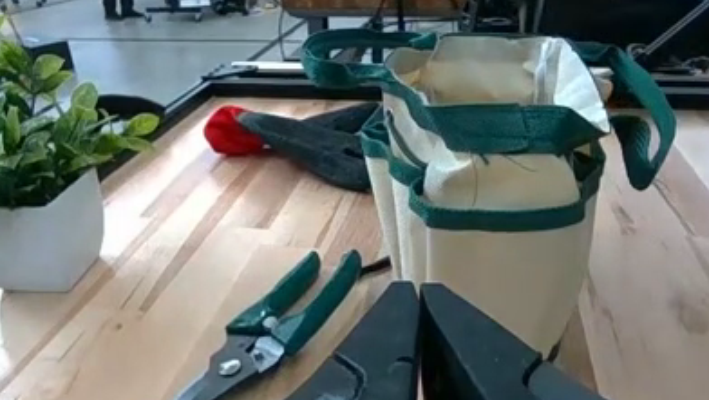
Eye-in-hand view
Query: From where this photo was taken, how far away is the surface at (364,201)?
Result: 0.499m
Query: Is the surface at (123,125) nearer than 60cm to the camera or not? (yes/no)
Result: Yes
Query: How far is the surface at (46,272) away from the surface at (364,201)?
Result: 0.244m
